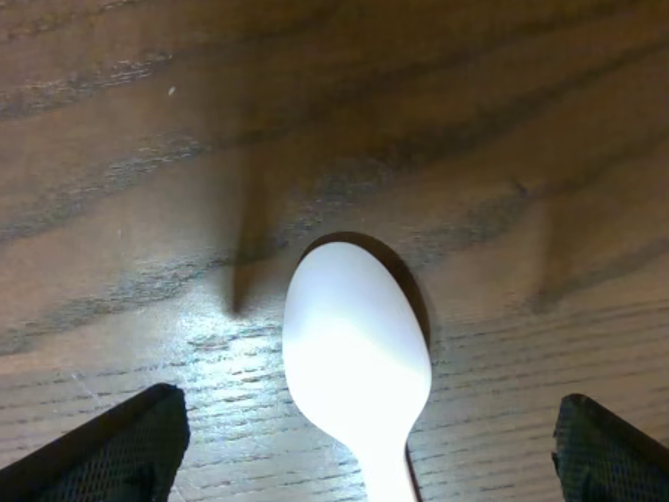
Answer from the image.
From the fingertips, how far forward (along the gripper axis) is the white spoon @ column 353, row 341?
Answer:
about 21 millimetres
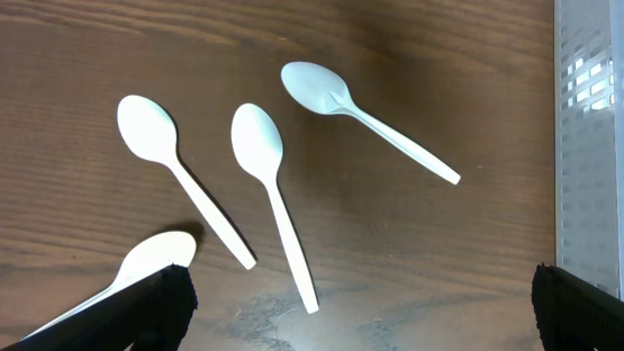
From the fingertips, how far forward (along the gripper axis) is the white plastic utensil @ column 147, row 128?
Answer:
about 193 millimetres
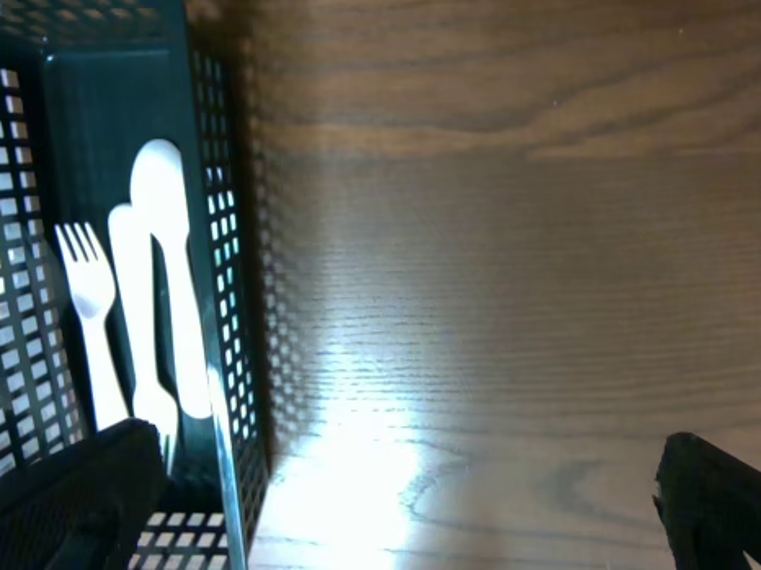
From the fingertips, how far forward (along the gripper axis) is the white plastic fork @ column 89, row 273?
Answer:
about 193 millimetres
